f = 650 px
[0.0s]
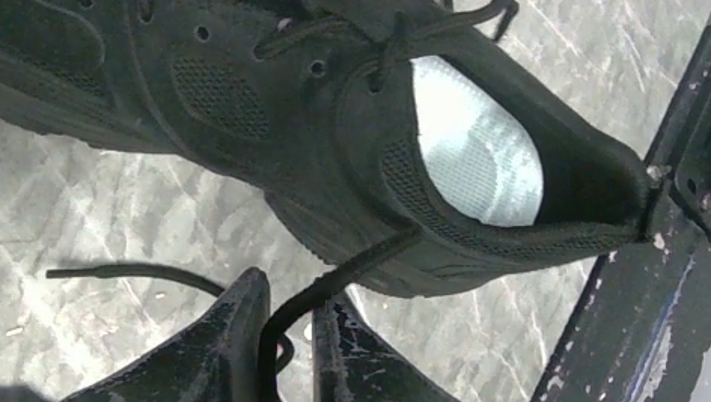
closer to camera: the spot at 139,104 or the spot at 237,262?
Looks like the spot at 139,104.

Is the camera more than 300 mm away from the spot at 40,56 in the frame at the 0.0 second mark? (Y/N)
N

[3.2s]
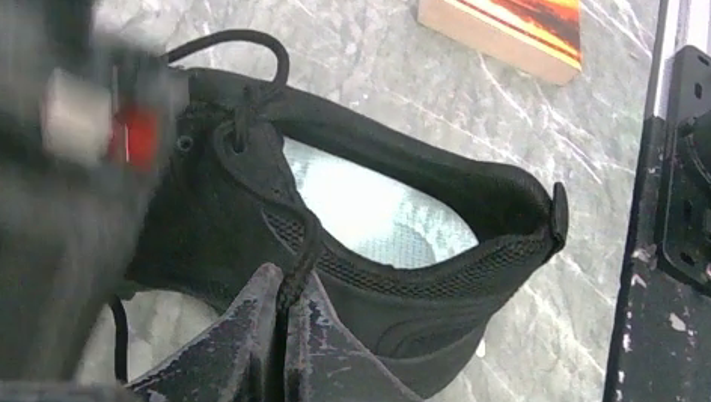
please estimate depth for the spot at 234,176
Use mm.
Close to 192 mm.

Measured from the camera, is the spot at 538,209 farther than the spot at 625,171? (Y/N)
N

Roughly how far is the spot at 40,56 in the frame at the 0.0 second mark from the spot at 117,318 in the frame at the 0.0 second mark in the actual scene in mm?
103 mm or so.

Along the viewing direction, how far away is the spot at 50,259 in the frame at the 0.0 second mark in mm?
About 217 mm from the camera.

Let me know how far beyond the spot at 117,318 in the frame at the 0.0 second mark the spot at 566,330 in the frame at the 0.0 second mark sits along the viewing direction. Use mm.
The spot at 566,330 in the frame at the 0.0 second mark is farther by 131 mm.

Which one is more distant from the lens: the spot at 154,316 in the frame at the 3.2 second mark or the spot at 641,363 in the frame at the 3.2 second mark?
My answer is the spot at 641,363 in the frame at the 3.2 second mark.

